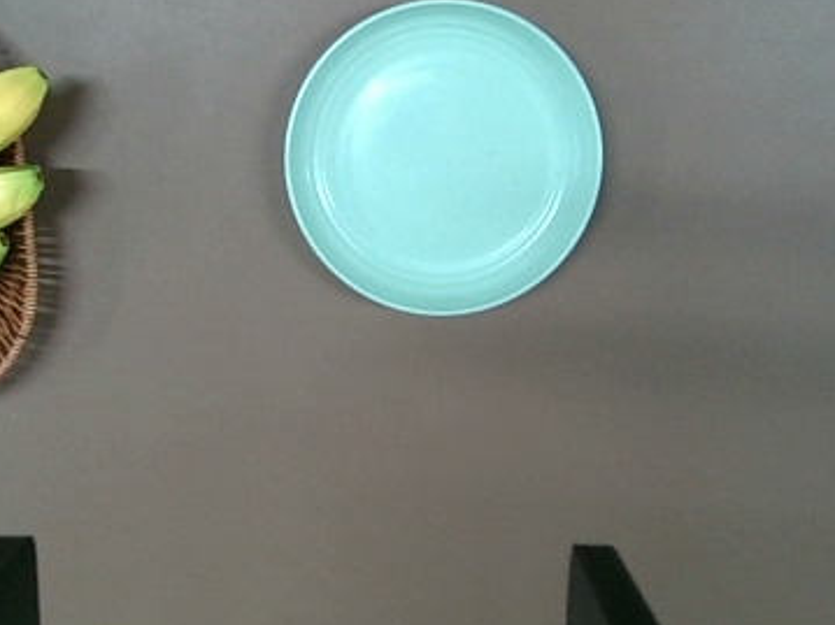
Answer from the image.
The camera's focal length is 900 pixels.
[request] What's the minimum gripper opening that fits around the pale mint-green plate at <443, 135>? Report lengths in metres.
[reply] ~0.197 metres
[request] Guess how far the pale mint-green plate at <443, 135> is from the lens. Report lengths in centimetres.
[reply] ~58.2 centimetres
